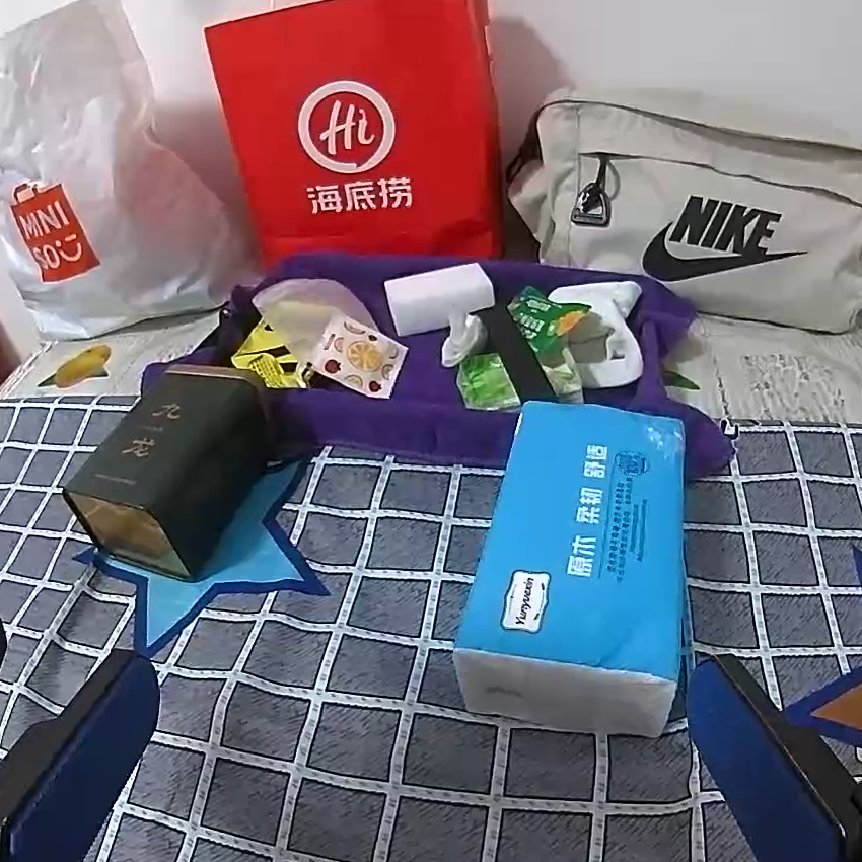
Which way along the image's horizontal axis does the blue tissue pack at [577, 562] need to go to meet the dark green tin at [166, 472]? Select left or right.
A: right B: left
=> B
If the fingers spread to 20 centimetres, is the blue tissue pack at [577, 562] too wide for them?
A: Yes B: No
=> B
